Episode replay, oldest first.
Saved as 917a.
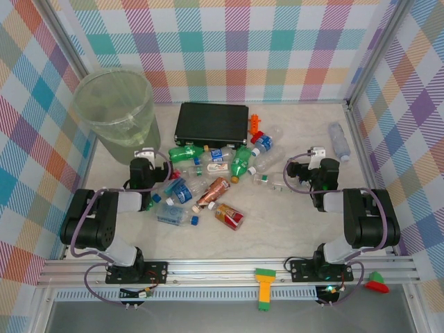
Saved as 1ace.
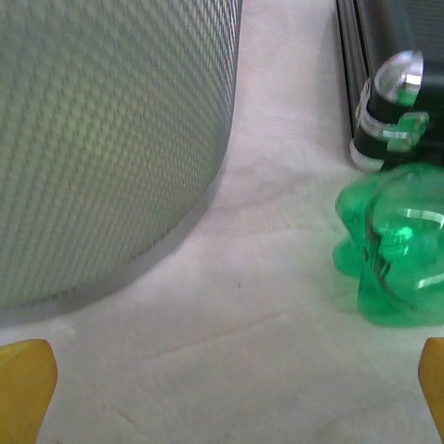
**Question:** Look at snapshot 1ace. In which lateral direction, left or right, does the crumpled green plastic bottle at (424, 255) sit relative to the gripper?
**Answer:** Right.

